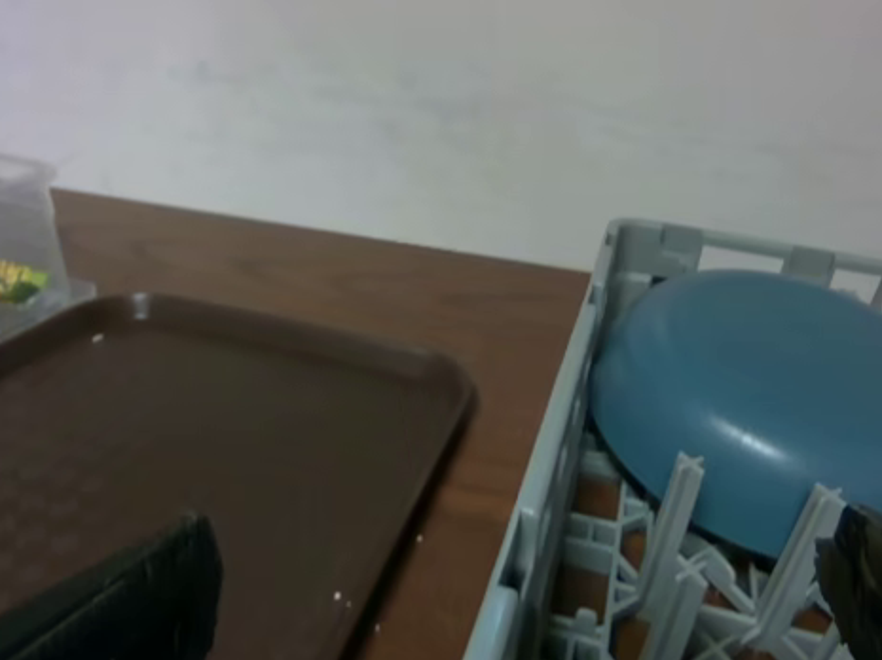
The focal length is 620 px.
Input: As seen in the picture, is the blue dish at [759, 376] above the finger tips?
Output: Yes.
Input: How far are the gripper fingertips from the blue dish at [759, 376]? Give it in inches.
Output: Around 8.6 in, I'd say.
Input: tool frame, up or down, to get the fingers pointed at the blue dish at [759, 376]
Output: It's down in the gripper's frame.
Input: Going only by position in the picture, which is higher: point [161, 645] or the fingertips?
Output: In the picture, the fingertips appear higher than point [161, 645].
